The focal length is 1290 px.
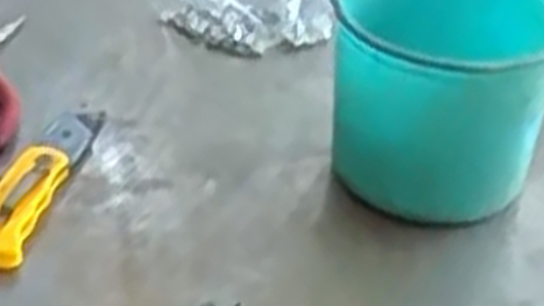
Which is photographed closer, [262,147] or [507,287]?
[507,287]

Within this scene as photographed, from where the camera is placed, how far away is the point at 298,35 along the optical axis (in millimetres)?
806

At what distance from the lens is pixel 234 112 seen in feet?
2.484

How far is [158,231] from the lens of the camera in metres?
0.650

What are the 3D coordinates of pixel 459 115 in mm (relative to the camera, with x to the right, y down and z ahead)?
(89, -18, 621)

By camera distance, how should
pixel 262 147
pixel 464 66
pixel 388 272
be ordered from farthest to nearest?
pixel 262 147 → pixel 388 272 → pixel 464 66

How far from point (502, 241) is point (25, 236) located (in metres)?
0.240

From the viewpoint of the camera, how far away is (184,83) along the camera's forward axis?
77.7 cm

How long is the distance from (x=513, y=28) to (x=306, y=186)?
0.142 m

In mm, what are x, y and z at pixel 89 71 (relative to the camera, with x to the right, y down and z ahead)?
(-110, -49, 774)

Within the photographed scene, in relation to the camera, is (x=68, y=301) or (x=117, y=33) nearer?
(x=68, y=301)

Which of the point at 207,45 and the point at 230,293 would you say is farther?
the point at 207,45

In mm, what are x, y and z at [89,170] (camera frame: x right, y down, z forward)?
(-99, 9, 693)

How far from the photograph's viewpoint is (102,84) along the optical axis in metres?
0.760

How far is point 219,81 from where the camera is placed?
0.785 m

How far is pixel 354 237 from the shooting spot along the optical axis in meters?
0.677

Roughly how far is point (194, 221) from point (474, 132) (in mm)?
147

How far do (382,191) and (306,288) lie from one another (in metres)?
0.074

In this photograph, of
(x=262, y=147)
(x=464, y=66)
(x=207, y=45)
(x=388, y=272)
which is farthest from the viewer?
(x=207, y=45)

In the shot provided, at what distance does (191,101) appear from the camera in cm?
76.0

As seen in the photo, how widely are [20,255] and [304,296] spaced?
0.458 ft

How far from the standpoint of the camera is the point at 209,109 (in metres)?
0.758

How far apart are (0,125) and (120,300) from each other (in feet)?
0.518
